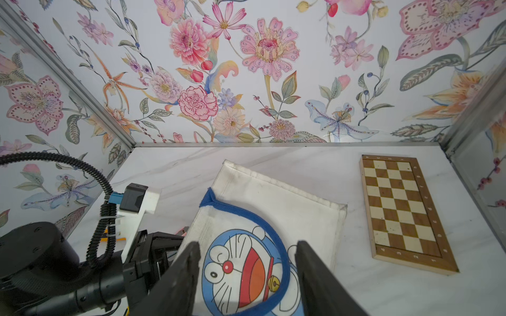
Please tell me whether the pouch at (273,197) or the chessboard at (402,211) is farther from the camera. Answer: The chessboard.
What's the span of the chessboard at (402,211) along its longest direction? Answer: 9.5 inches.
